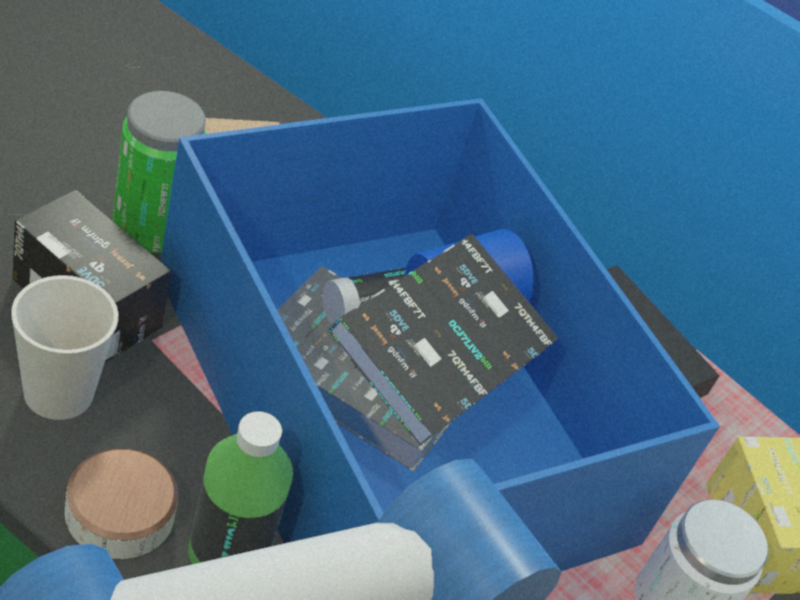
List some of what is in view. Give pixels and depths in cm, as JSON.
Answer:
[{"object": "can", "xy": [121, 502], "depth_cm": 102.7}, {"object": "jar", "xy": [151, 163], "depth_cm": 117.5}]

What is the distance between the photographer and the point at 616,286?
1124mm

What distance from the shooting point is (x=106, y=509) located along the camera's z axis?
102.0 cm

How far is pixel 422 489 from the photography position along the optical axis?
722 mm

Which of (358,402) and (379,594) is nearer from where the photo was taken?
(379,594)

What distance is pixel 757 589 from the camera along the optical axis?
3.765 ft

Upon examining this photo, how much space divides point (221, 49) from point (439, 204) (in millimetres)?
338

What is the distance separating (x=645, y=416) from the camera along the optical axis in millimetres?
1115

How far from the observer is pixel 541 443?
1209mm

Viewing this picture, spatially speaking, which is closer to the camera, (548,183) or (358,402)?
(358,402)

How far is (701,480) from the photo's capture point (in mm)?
1228

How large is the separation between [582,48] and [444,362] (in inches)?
26.01

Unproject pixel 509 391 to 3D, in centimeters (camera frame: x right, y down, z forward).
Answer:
(10.2, 8.5, 124.3)

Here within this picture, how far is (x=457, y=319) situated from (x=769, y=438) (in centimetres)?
30.6

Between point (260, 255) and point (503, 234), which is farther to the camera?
point (260, 255)

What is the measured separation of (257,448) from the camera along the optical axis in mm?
941

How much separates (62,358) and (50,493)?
0.365 ft

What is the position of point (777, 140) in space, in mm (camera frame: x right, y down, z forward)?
(425, -180, 1509)
